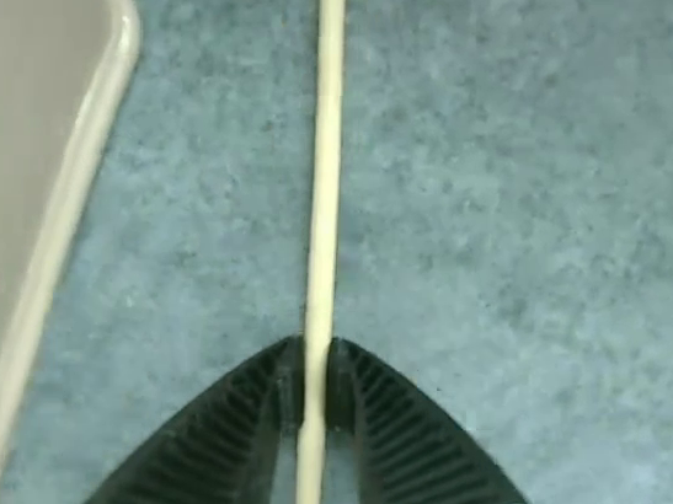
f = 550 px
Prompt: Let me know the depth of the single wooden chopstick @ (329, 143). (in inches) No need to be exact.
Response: about 6 inches

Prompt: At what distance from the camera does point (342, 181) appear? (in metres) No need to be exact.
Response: about 0.14 metres

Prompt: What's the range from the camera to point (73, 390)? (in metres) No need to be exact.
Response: about 0.15 metres

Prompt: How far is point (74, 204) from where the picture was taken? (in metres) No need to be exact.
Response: about 0.15 metres

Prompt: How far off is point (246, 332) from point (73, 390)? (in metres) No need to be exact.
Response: about 0.05 metres

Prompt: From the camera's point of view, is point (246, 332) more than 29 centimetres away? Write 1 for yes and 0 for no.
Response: 0

